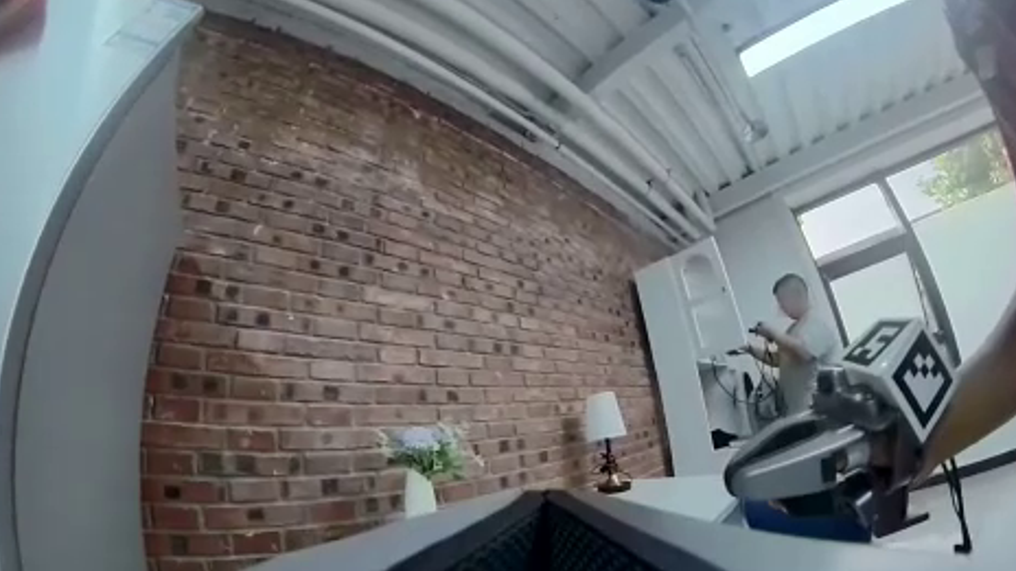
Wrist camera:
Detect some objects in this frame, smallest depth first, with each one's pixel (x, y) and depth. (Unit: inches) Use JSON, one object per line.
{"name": "white flower vase", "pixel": [421, 499], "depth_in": 26.7}
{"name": "table lamp", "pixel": [603, 421], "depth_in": 47.4}
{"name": "white cabinet", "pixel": [690, 313], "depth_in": 69.8}

